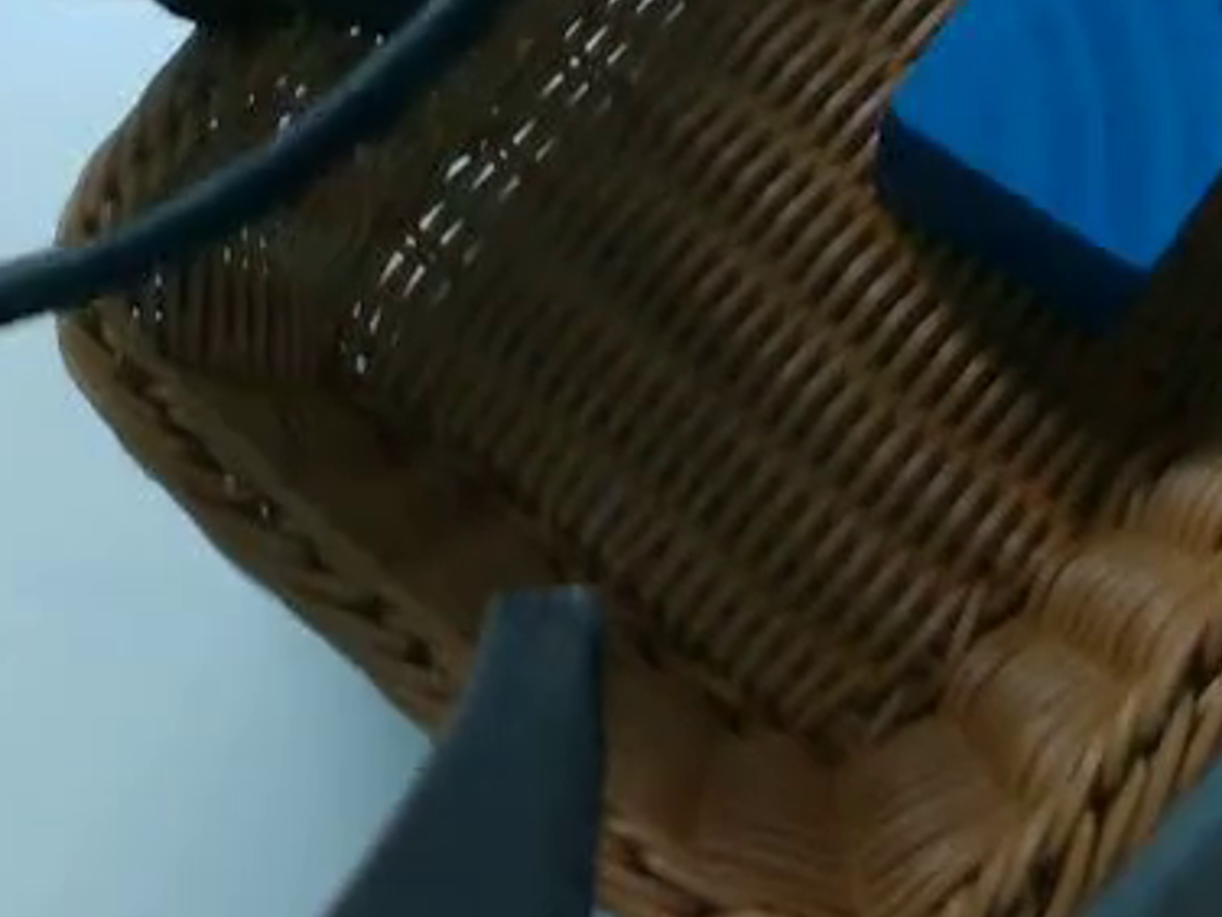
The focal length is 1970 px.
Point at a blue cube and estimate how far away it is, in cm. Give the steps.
Location: (1070, 112)
Opposite edges: (946, 21), (1204, 196)
Span in the image = √((1204 − 946)² + (196 − 21)²) = 312 px
Physical span ≈ 5.0 cm
Depth = focal length × physical span ÷ span in the image = 1970 × 5.0 ÷ 312 = 31.6 cm
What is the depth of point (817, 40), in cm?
39.5
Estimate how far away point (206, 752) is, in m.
0.383
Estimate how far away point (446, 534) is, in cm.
35.0
